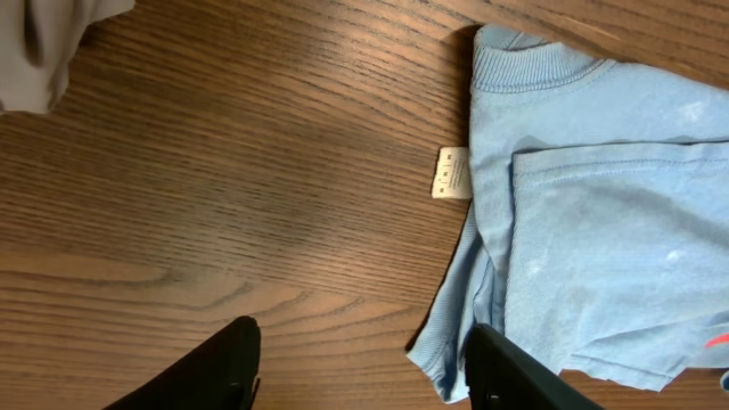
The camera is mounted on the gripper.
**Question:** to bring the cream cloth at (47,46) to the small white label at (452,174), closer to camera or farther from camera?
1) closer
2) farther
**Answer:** 2

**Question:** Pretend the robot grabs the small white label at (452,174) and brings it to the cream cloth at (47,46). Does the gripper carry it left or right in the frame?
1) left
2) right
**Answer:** 1

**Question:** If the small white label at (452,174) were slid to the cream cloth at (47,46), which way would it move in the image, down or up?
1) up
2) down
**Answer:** 1

